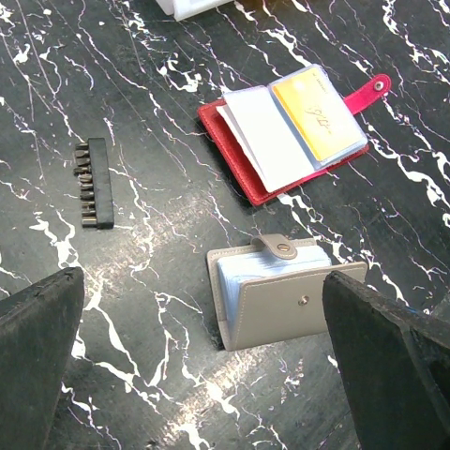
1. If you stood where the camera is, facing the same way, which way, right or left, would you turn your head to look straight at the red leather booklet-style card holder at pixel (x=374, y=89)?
Right
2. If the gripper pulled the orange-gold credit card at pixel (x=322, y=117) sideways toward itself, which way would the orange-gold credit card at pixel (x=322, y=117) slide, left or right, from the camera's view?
Left
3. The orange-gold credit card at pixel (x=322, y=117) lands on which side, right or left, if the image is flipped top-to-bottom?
Right
